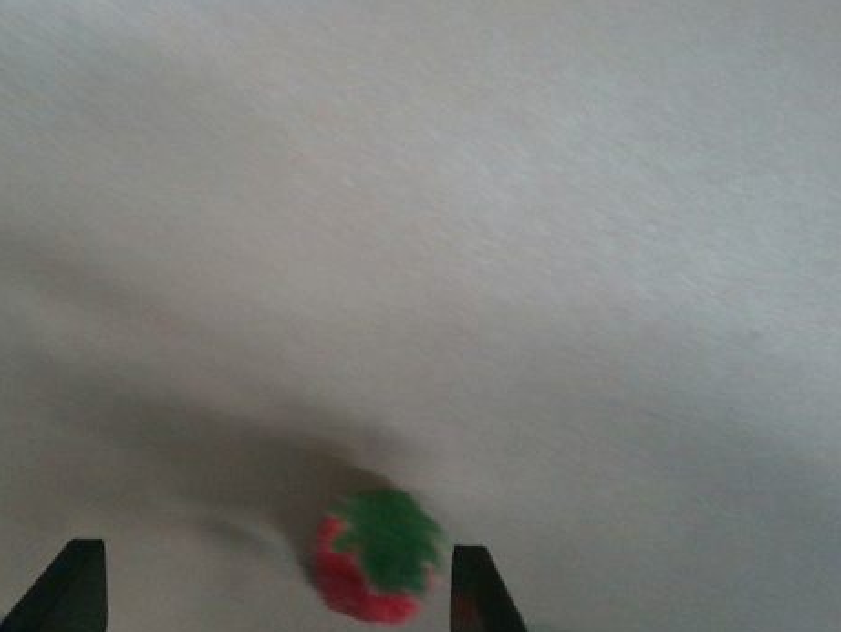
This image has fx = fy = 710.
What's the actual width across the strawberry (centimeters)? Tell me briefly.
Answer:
Best guess: 2.9 cm.
